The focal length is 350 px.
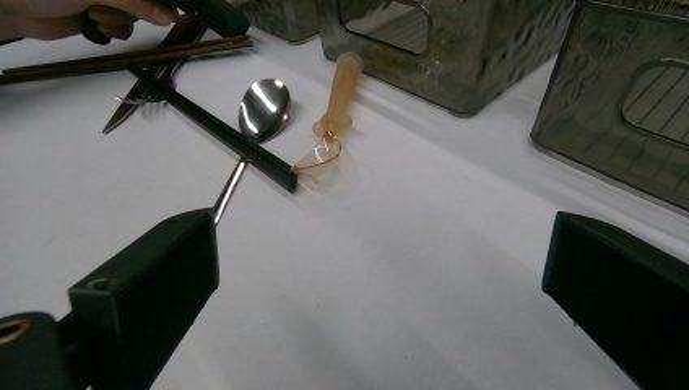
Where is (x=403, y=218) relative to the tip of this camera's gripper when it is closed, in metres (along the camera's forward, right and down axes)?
(0.066, 0.021, 0.005)

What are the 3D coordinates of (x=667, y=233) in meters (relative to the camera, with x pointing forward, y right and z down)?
(0.155, 0.142, 0.017)

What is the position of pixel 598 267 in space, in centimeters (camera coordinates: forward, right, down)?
(7.7, 5.6, 1.6)

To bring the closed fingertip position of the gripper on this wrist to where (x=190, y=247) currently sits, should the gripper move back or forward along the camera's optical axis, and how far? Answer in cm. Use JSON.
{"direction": "back", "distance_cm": 3.6}

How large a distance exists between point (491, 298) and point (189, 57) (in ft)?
1.098

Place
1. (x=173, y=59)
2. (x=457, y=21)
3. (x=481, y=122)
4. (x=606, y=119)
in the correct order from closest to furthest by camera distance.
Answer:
(x=606, y=119), (x=457, y=21), (x=481, y=122), (x=173, y=59)

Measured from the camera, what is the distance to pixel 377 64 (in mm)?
255

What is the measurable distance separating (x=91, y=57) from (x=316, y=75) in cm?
26.0

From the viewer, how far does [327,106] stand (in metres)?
0.254

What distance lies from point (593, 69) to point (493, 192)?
71 millimetres

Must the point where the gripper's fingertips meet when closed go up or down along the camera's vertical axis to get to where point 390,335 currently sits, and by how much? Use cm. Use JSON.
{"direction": "down", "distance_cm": 4.9}

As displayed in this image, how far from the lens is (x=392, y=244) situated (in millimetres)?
168

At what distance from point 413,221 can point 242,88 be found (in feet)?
0.620

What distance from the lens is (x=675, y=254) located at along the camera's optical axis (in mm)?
147

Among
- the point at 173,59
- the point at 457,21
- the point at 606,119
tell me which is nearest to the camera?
the point at 606,119

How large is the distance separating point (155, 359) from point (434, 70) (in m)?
0.211

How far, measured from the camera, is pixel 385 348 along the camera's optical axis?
0.447 ft

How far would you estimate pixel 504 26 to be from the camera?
7.81 inches

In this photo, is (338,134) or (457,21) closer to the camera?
(457,21)

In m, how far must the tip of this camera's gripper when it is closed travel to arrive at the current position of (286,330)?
0.068

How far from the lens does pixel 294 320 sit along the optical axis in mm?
148

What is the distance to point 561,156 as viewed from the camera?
0.194 meters

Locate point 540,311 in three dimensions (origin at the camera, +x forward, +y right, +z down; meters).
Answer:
(0.139, 0.077, 0.046)

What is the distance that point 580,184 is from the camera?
17.9cm

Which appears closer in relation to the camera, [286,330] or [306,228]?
[286,330]

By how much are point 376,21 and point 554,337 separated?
0.277m
